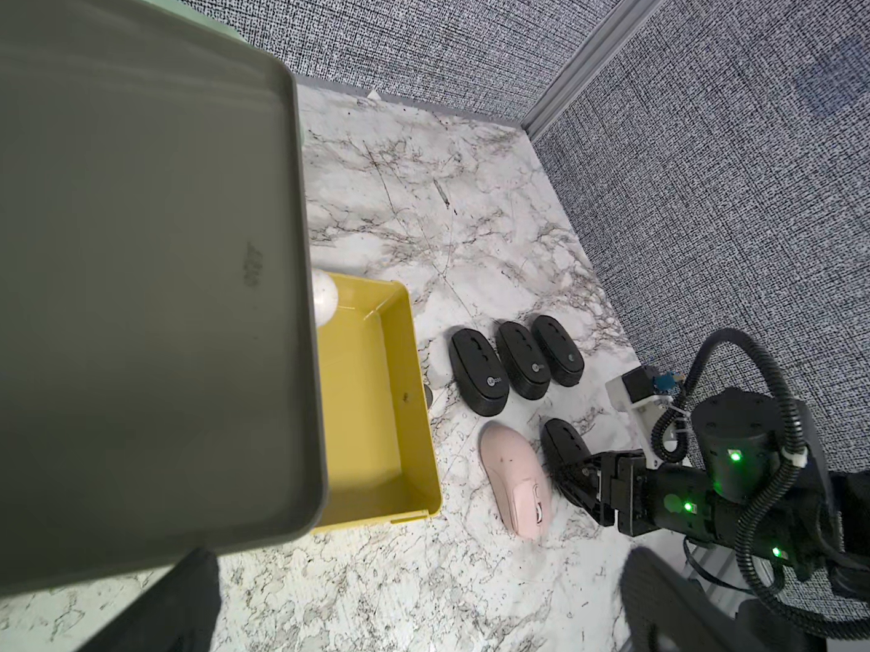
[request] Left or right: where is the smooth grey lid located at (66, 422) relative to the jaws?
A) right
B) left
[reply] B
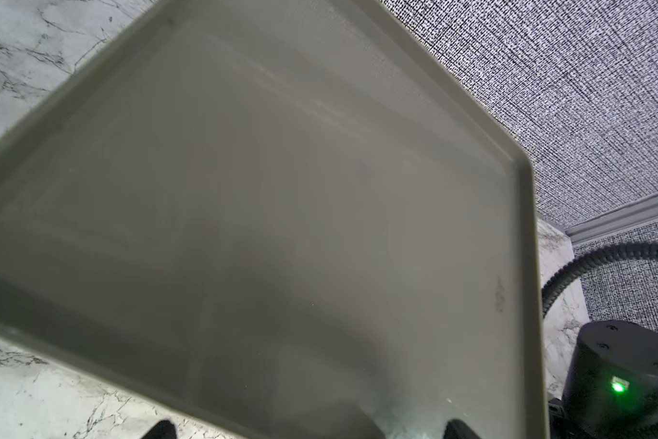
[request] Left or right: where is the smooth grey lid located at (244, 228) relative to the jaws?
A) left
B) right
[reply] A
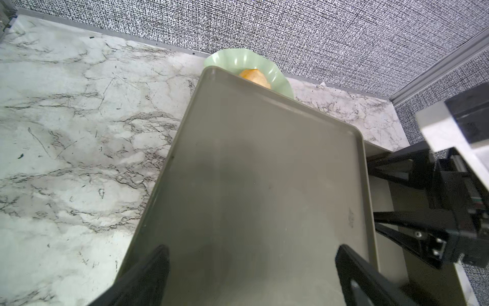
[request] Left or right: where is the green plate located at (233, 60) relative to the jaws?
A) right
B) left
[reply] B
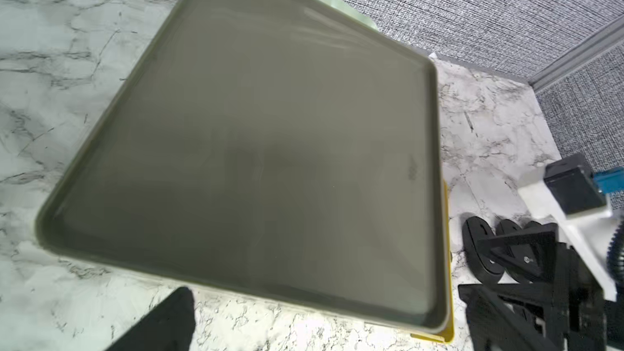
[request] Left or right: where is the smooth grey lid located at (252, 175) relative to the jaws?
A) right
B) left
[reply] B
